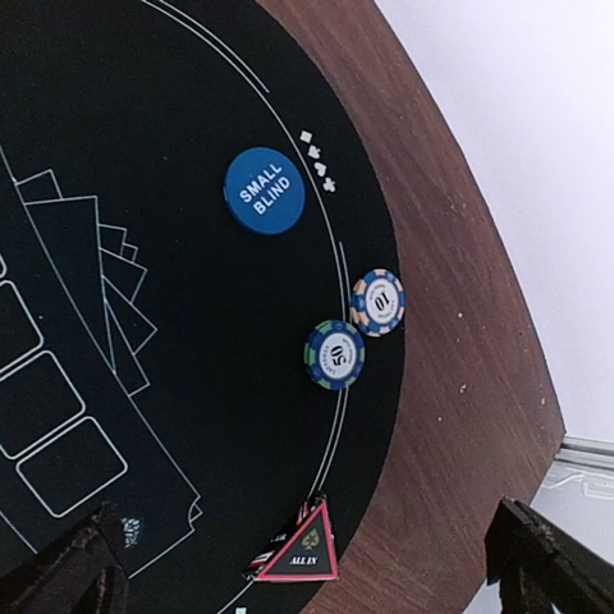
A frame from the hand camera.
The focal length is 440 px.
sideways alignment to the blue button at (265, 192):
2.3 centimeters left.
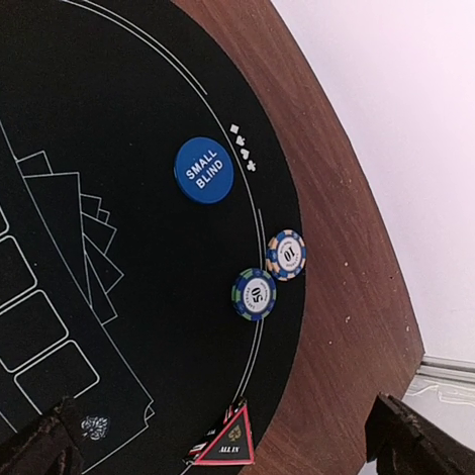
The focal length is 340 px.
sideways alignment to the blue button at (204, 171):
1.5 centimeters left.
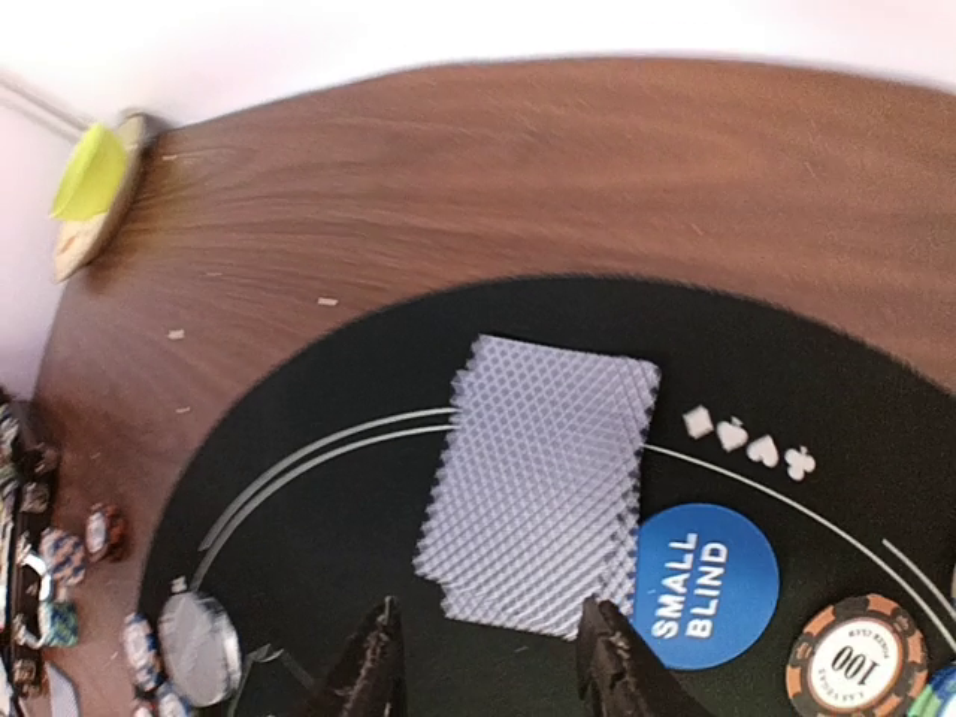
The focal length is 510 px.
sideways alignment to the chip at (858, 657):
9.9 centimeters right.
